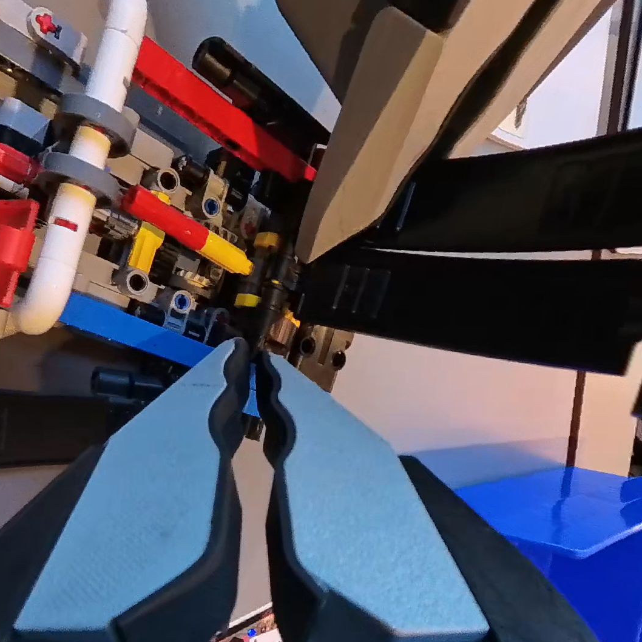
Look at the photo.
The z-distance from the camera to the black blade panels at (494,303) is 5.0 inches.
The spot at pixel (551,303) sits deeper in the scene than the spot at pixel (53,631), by 2.6 inches.
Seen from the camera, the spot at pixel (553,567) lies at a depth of 18.4 inches.
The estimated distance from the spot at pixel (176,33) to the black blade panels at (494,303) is 5.6 inches.
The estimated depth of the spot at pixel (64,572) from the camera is 2.4 inches.
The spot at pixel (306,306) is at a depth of 6.0 inches.
